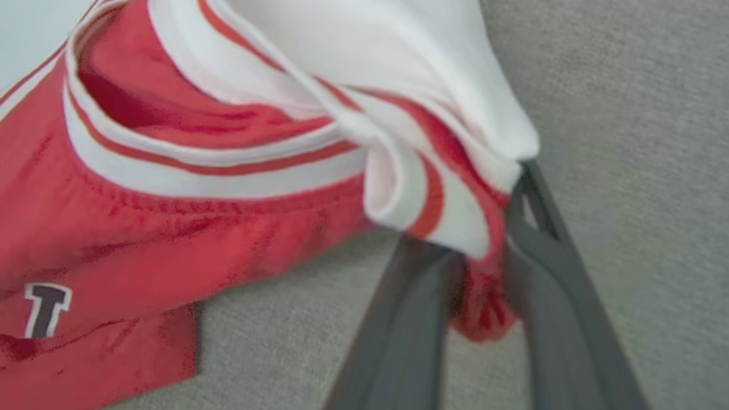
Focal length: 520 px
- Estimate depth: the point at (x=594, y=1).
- Roughly 187 mm.
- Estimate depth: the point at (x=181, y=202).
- Roughly 141 mm.
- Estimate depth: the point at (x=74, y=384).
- Roughly 218 mm.
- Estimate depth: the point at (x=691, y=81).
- Roughly 169 mm.
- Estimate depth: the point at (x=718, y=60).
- Roughly 168 mm.
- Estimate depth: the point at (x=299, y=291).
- Roughly 205 mm.
